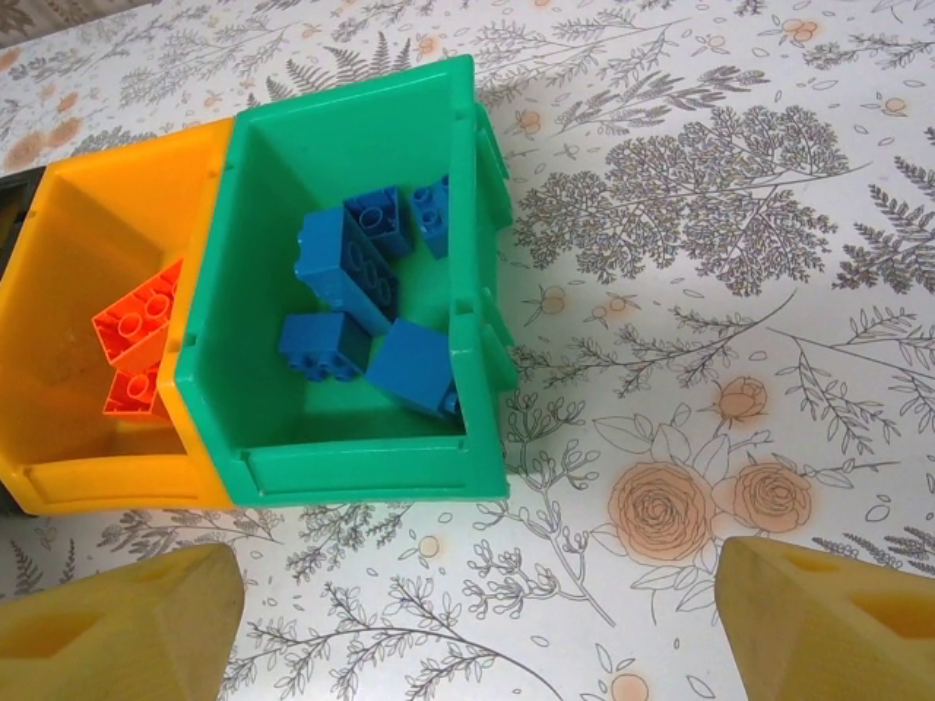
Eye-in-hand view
Which horizontal direction does the green bin at (351, 468) take toward the red-orange legos at (139, 329) in this image, right or left? left
If the robot picked up the red-orange legos at (139, 329) and carried it over to the green bin at (351, 468), would it move up or down in the image? down
